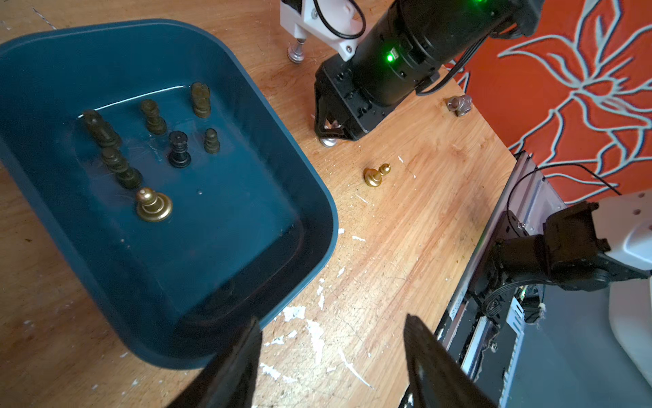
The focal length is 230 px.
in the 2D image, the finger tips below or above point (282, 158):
below
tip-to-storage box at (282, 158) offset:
left by 47 mm; up by 17 mm; forward by 159 mm
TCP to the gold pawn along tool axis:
223 mm
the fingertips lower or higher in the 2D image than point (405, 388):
higher
